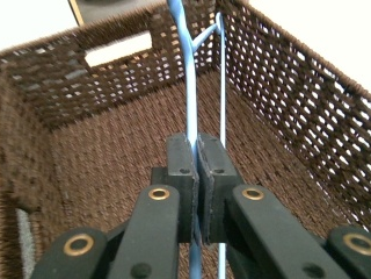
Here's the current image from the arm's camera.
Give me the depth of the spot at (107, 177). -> Judging by eye, the spot at (107, 177) is 281 millimetres from the camera.
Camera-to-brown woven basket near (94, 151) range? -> The picture puts the brown woven basket near (94, 151) at a depth of 300 millimetres.
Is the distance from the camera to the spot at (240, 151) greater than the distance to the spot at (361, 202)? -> yep
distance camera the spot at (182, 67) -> Relative to the camera, the spot at (182, 67) sits at a depth of 345 millimetres.
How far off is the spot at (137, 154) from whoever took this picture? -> The camera is separated from the spot at (137, 154) by 297 millimetres.
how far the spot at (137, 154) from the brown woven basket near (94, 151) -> In the real scene, the spot at (137, 154) and the brown woven basket near (94, 151) are separated by 54 millimetres, point to point.
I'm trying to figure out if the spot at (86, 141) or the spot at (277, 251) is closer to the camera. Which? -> When the spot at (86, 141) and the spot at (277, 251) are compared by distance to the camera, the closer is the spot at (277, 251).
